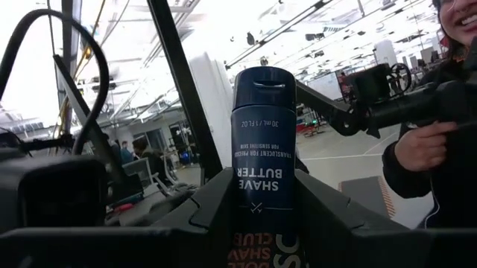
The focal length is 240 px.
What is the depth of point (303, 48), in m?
4.792
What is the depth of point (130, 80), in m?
4.691
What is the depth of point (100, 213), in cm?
16.2
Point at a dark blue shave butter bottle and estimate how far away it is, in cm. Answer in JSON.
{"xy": [267, 248], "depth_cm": 8.5}
